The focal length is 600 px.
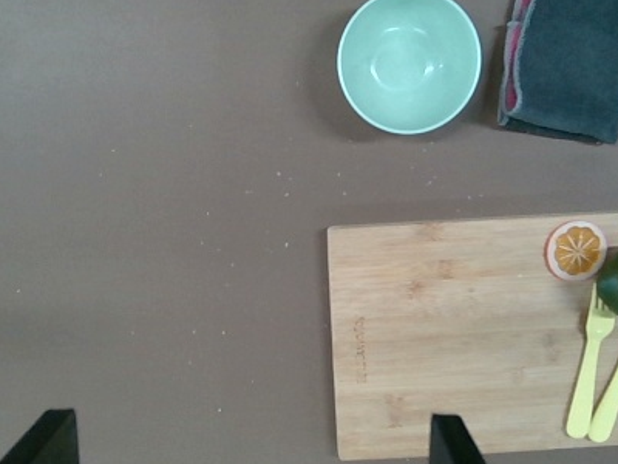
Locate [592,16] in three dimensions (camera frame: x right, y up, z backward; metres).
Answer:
(0.252, 0.192, -0.525)

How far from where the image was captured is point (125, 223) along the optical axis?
57.2cm

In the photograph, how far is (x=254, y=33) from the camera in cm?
53.9

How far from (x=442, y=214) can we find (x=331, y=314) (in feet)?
0.470

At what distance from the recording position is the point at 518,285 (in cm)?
57.2

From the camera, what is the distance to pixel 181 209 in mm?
570

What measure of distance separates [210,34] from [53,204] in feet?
0.726

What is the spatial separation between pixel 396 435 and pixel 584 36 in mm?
415

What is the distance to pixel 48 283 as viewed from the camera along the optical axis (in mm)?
583

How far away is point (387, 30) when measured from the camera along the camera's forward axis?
52.0 centimetres

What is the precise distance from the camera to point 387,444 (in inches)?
23.83

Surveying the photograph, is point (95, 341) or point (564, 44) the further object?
point (95, 341)

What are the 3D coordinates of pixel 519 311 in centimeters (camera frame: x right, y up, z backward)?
(20.2, -7.6, -57.8)

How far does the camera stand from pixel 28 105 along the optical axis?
54.9cm

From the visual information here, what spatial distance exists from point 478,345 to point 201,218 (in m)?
0.293

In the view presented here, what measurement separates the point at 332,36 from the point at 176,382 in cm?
37.0

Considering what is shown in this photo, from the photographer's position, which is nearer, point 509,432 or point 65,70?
point 65,70

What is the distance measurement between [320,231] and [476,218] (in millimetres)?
147

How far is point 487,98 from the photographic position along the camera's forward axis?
0.552 m

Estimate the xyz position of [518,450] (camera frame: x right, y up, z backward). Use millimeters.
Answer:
(210, -220, -610)

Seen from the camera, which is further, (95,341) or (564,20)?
(95,341)
